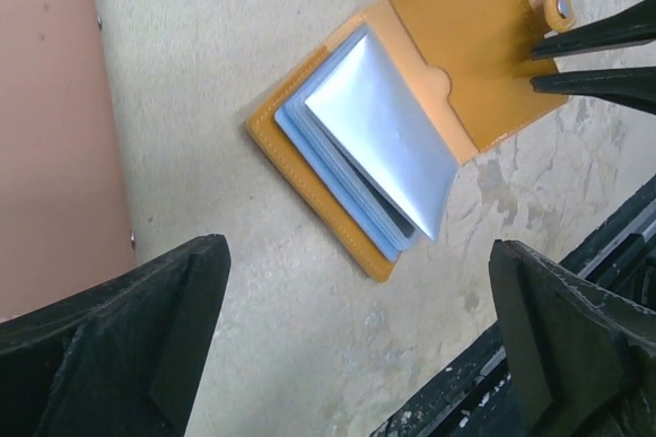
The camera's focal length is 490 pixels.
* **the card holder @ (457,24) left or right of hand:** right
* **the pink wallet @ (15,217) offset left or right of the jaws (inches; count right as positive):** -3.7
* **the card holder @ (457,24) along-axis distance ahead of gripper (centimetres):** 13.1
